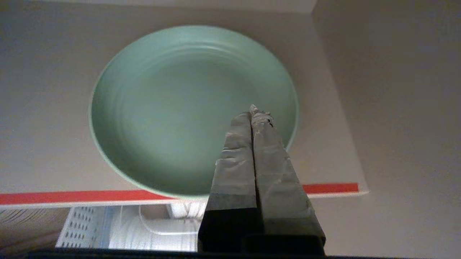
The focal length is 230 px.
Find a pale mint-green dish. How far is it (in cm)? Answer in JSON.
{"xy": [186, 77], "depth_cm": 27.7}
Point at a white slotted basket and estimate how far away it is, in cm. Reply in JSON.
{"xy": [80, 236], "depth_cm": 43.4}
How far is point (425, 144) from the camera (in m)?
0.16
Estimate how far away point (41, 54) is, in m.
0.28
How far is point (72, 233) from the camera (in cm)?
40.6
